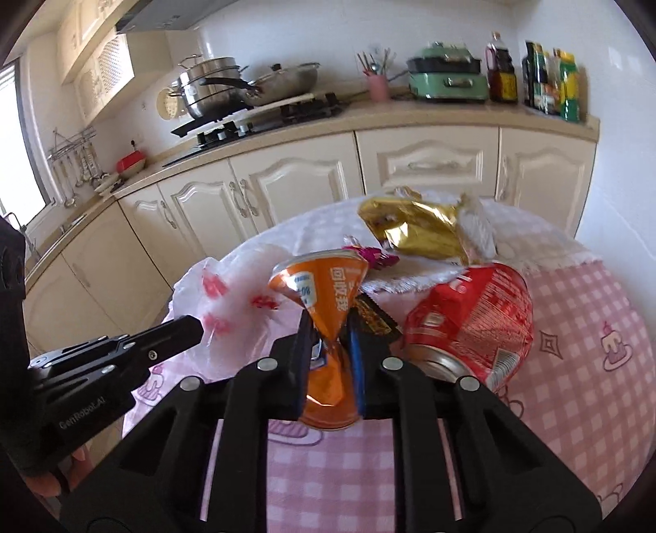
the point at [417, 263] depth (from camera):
0.25 meters.
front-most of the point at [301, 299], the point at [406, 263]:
The point at [301, 299].
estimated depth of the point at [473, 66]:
0.50 meters.
